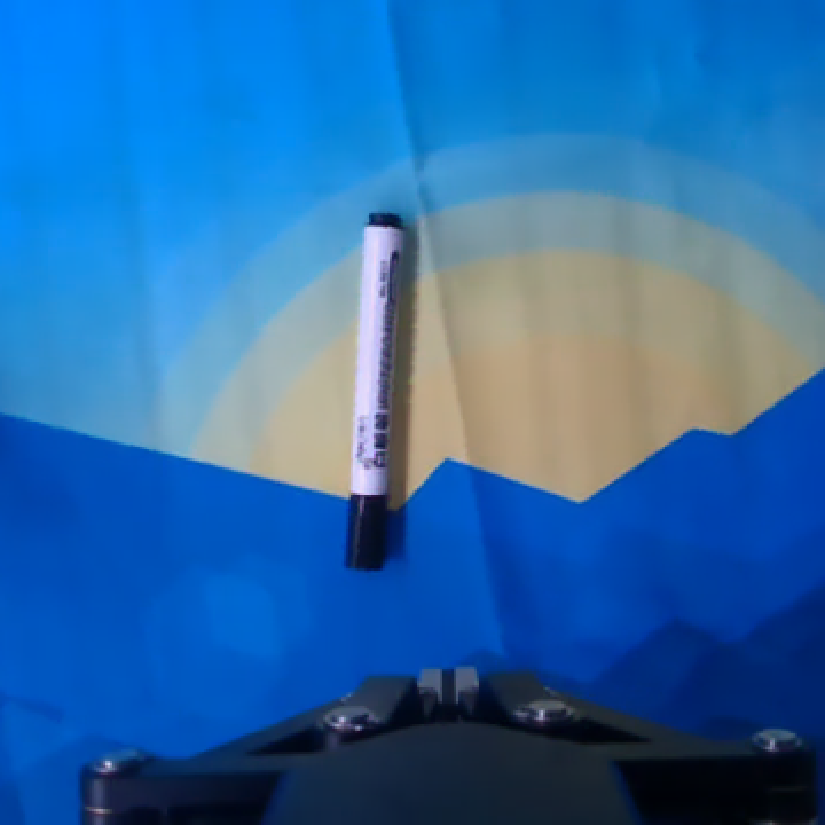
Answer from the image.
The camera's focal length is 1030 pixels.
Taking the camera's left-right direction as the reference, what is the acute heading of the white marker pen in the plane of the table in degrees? 87
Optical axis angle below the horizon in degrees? 85
